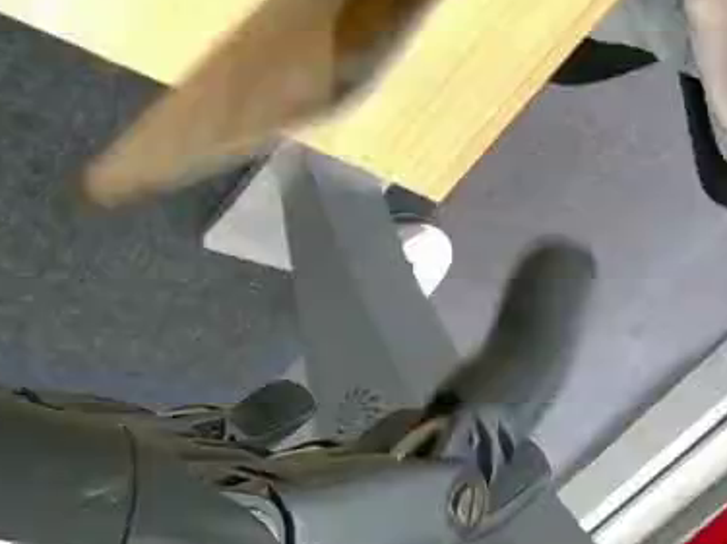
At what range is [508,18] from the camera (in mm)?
521

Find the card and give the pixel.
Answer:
(315, 64)

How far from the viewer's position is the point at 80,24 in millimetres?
397

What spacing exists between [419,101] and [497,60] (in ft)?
0.195

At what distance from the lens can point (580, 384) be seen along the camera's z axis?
3402mm

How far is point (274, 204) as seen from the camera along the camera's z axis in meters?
1.702

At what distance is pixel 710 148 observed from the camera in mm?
1035

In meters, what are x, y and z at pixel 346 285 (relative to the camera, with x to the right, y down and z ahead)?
(-0.029, 0.022, 1.465)

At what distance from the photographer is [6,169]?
1408 millimetres

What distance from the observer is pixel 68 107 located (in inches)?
54.30

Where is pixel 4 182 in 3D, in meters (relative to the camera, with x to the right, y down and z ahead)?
(-0.604, -0.152, 1.425)

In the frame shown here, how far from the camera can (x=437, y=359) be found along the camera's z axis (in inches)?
56.16
